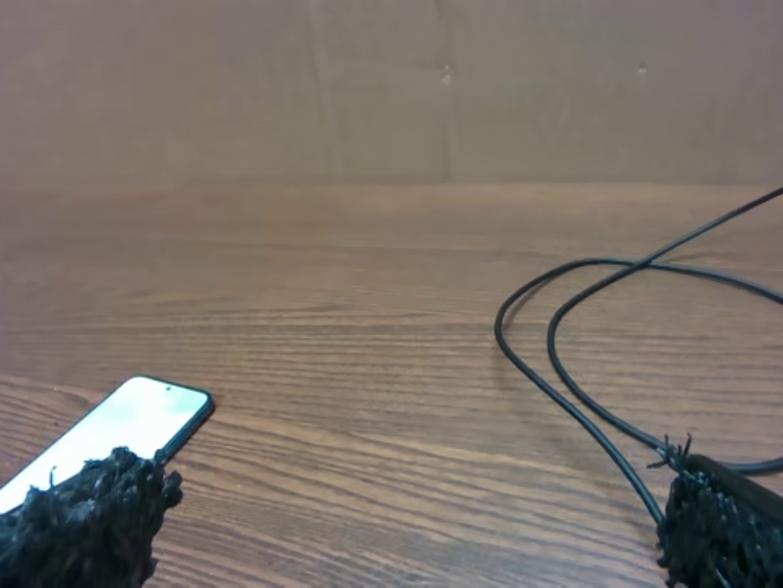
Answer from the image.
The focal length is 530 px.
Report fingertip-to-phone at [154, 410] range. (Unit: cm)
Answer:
About 29.2 centimetres.
